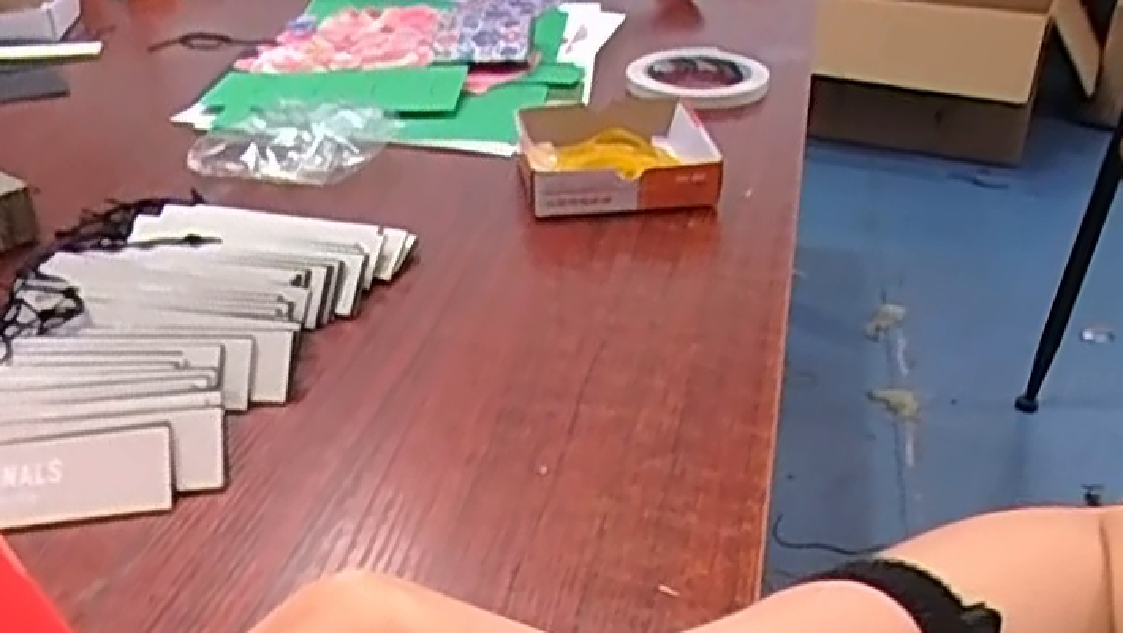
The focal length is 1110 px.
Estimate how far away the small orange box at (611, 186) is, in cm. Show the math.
Edges: (518, 163), (719, 149)
True size ≈ 12.5 cm
Size in pixels = √((719 - 518)² + (163 - 149)²) = 201 px
Distance from the camera = focal length · true size / size in pixels = 1110 · 12.5 / 201 = 69.0 cm
